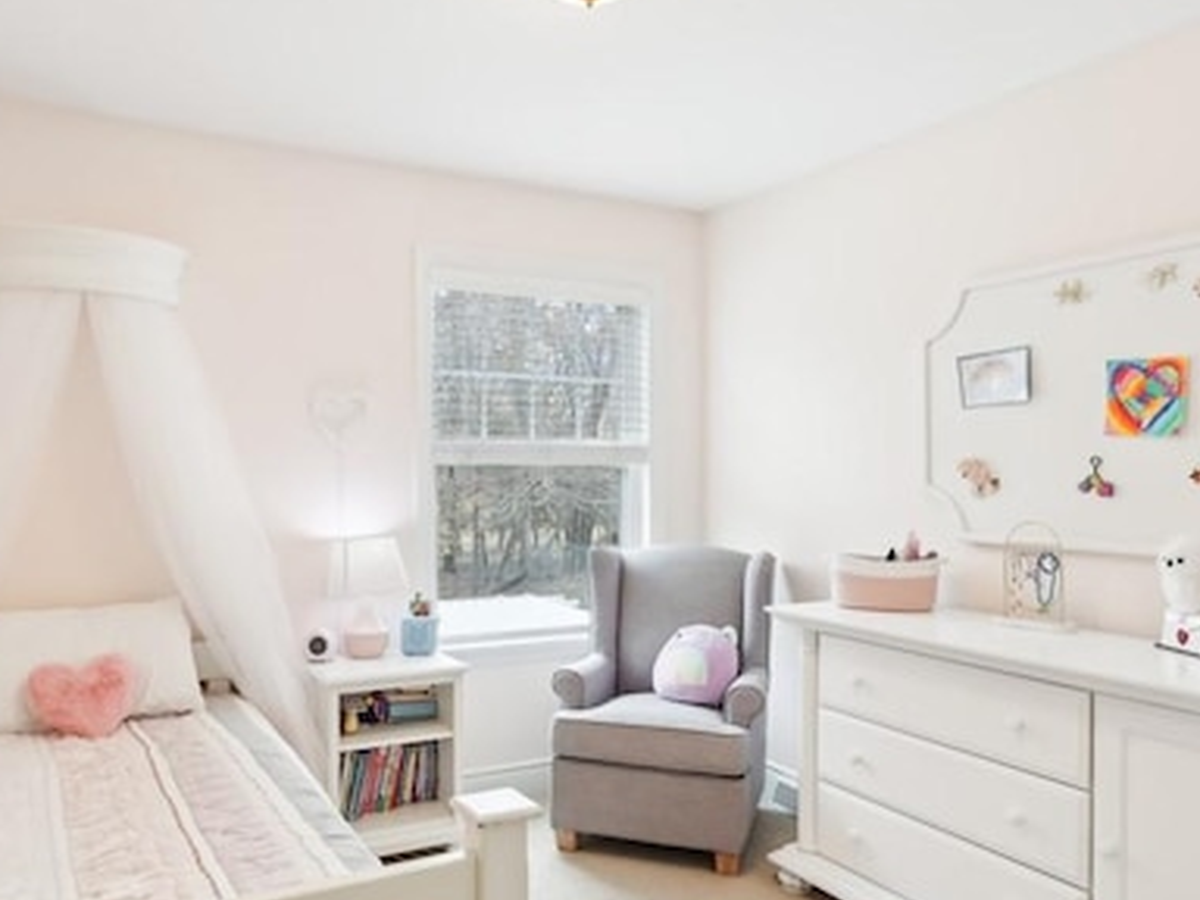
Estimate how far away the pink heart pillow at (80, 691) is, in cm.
260.4
